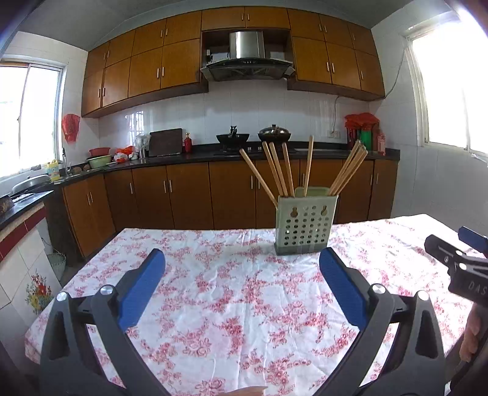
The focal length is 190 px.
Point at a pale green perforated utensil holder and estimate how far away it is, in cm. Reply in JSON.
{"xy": [304, 219], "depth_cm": 38.4}
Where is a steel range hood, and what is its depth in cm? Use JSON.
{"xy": [248, 62], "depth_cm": 133.6}
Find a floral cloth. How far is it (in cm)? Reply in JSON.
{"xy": [234, 315], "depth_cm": 25.2}
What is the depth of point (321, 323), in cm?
22.0
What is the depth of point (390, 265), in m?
0.31
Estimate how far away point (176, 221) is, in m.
1.64
